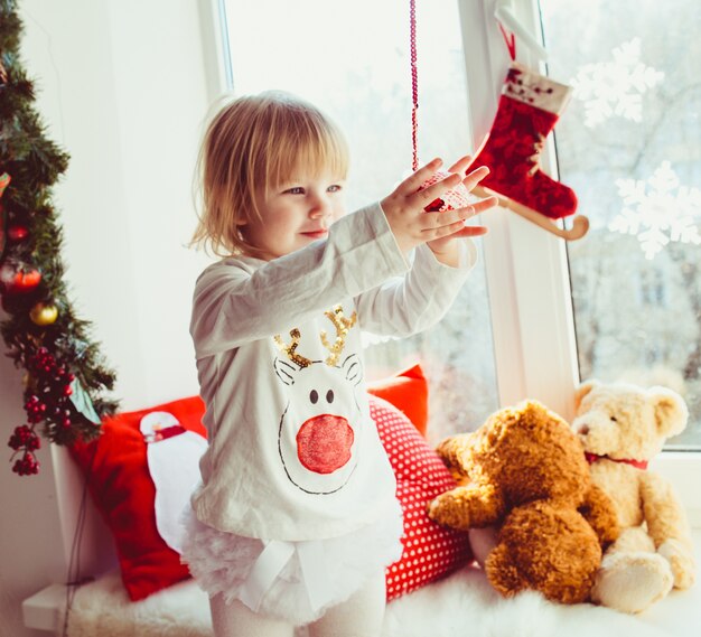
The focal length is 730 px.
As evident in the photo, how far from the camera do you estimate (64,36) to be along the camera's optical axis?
1386 mm

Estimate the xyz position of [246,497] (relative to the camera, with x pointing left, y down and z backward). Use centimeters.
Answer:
(13, 22, -90)

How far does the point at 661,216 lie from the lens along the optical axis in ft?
4.43

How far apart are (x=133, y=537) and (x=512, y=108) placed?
104 cm

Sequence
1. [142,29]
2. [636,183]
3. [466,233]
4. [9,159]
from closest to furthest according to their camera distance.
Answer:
[466,233] < [9,159] < [636,183] < [142,29]

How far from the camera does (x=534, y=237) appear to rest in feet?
4.73

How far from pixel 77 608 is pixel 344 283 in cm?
83

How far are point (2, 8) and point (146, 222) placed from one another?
0.52m

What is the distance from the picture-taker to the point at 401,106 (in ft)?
5.27

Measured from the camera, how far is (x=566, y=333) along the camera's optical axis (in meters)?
1.44

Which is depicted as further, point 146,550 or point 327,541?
point 146,550

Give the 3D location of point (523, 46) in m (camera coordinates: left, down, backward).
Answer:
(-0.34, -0.53, -1.41)

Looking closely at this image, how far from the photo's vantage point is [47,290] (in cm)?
118

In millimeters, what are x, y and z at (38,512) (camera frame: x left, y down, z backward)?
(574, 356, -1335)

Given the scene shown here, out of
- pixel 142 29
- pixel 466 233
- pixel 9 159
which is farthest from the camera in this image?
pixel 142 29

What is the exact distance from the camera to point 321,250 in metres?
0.79

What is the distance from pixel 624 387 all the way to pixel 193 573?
0.81m

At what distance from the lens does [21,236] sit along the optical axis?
117 cm

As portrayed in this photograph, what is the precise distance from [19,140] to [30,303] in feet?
0.85

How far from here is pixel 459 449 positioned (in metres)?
1.31

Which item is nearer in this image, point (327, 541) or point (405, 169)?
point (327, 541)

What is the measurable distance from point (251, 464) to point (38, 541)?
674mm

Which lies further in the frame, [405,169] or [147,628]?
[405,169]
